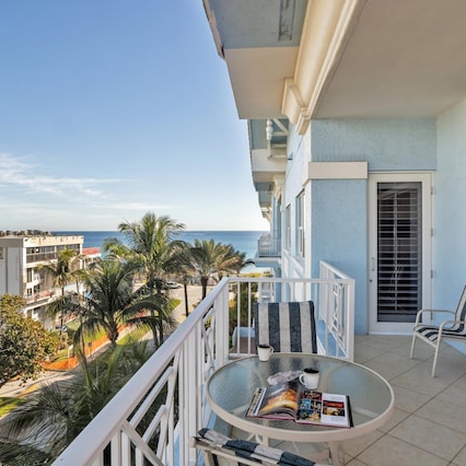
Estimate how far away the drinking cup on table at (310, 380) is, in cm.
168.7
